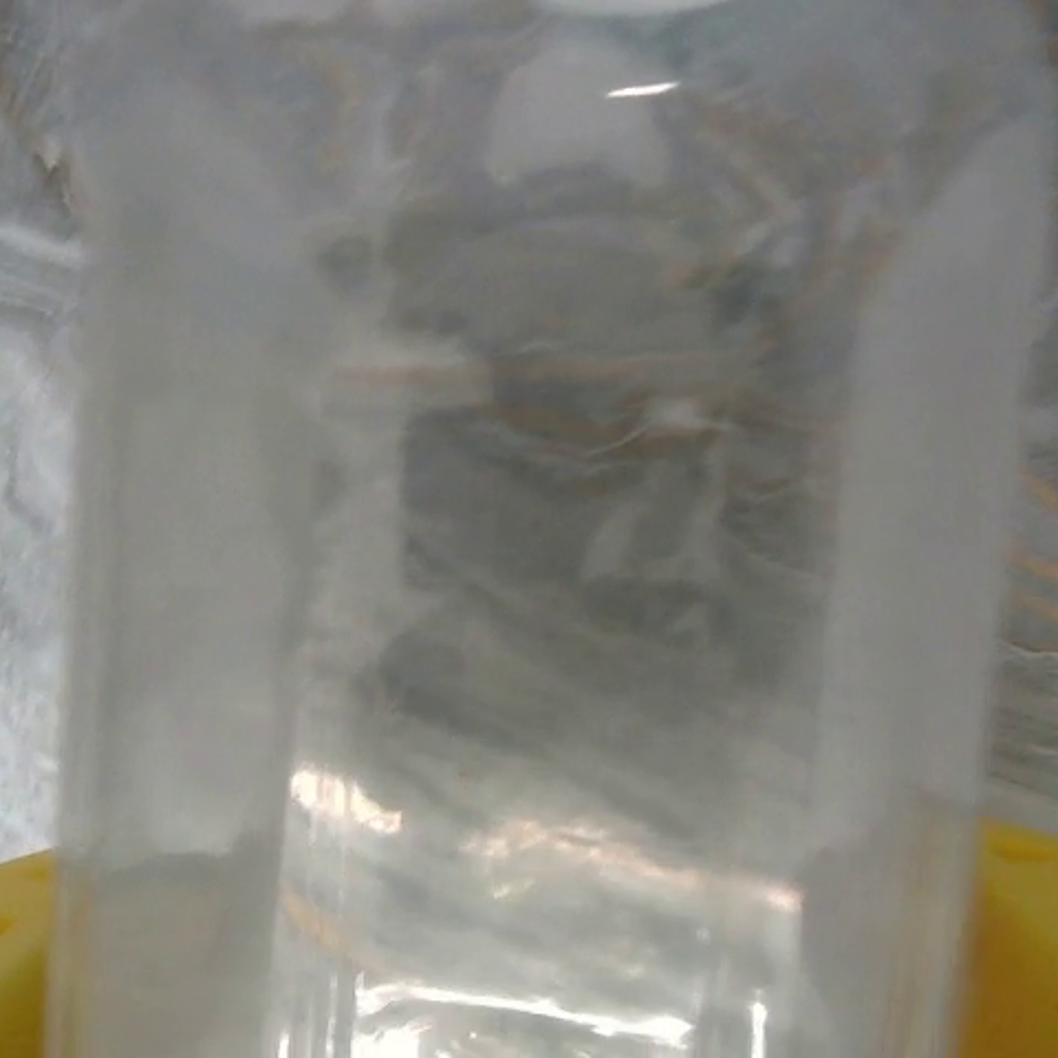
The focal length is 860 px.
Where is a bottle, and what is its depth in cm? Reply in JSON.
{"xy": [556, 353], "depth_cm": 10.3}
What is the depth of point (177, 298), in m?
0.112
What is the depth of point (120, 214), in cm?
11.2
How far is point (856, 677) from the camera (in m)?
0.102
